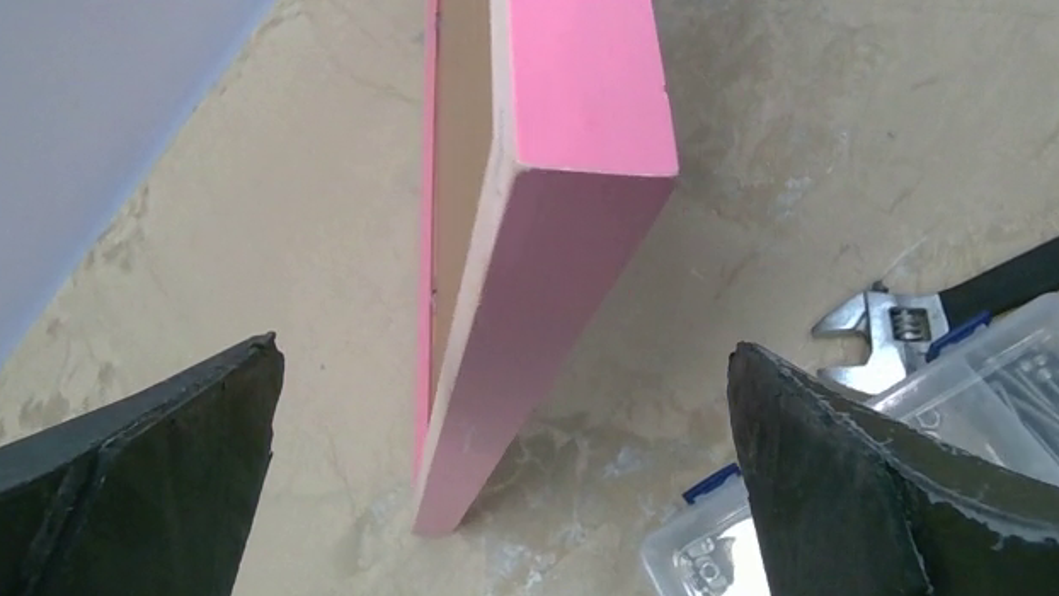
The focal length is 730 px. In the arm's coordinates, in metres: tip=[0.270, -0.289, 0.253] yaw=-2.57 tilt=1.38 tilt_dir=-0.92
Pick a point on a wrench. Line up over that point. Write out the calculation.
Wrench: at (901, 320)
Spot straight below the gripper: (684, 512)
Gap right in the picture: about 0.101 m
Gap up in the picture: about 0.083 m
Picture right, in the arm's axes = (cos(yaw), sin(yaw)) = (cos(-2.57), sin(-2.57)) = (-0.841, -0.541)
Picture up, in the arm's axes = (-sin(yaw), cos(yaw)) = (0.541, -0.841)
Move = gap right * picture right + gap up * picture up = 0.101 * (-0.841, -0.541) + 0.083 * (0.541, -0.841) = (-0.040, -0.124) m
New position = tip + move = (0.270, -0.289) + (-0.040, -0.124) = (0.230, -0.413) m
Distance to move = sqrt((-0.040)^2 + (-0.124)^2) = 0.130 m
Lined up to begin with (within 0.02 m)? 0.130 >= 0.02, so no
